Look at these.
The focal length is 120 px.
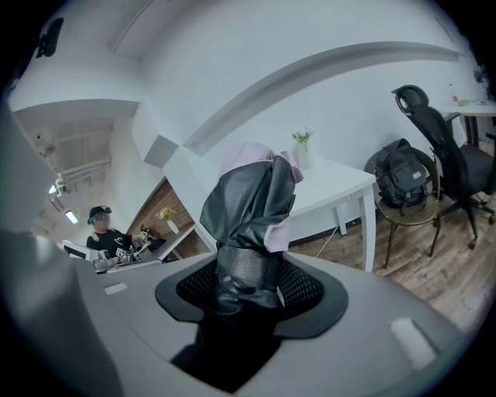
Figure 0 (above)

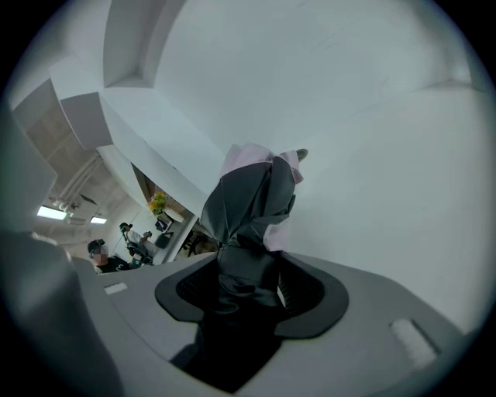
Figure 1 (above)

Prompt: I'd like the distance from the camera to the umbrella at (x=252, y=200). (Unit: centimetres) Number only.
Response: 9.7

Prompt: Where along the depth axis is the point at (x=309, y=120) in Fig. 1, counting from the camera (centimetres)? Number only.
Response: 25.6

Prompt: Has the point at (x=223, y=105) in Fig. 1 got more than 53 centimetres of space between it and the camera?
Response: No.

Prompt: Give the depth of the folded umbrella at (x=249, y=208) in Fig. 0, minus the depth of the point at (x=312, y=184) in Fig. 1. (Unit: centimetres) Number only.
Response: -9.1

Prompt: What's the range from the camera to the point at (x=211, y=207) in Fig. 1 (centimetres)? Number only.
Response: 10.5

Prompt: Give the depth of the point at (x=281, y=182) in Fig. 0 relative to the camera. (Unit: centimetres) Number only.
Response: 10.1

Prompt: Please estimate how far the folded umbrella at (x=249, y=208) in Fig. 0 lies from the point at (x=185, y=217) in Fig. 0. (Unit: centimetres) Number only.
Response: 175.1

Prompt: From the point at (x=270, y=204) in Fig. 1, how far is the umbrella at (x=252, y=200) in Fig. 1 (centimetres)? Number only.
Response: 1.5

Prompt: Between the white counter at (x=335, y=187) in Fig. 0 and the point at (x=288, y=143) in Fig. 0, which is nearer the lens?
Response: white counter at (x=335, y=187) in Fig. 0

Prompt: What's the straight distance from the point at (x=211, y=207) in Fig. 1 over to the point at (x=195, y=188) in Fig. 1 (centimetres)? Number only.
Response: 33.5

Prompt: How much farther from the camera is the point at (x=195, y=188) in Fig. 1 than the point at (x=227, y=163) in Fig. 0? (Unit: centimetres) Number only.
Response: 28.7

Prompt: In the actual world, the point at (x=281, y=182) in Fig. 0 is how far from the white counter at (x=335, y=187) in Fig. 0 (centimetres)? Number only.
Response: 42.3

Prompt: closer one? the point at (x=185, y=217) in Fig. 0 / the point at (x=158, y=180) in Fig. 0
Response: point at (x=158, y=180) in Fig. 0

